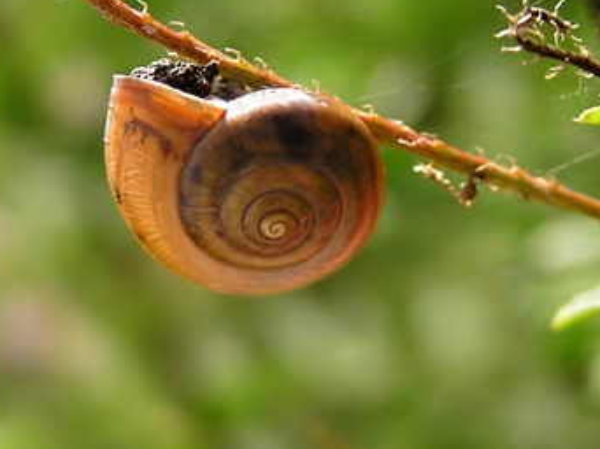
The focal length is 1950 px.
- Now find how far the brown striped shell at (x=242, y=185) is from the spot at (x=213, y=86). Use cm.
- The distance is about 0.6cm.
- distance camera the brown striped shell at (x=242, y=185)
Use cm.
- I'd say 10.5cm.
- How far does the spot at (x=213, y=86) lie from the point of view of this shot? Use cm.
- Roughly 10.5cm from the viewpoint.
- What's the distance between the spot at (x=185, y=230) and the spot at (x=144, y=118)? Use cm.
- Straight line: 0.7cm.
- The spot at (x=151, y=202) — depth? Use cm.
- 10.5cm, roughly.
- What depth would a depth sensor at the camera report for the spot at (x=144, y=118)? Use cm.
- Around 10.5cm.
